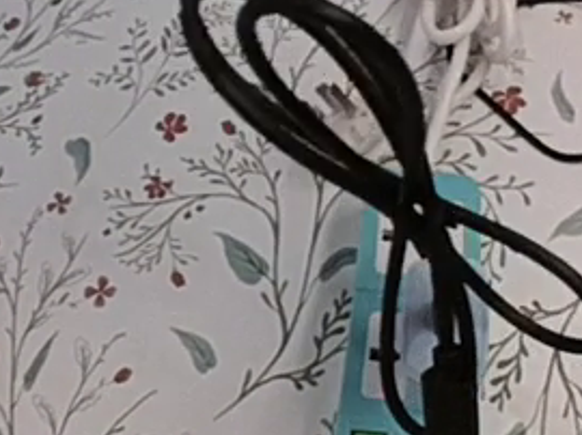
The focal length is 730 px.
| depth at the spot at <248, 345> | 31cm. |
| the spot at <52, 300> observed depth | 32cm. |
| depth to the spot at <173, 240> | 33cm. |
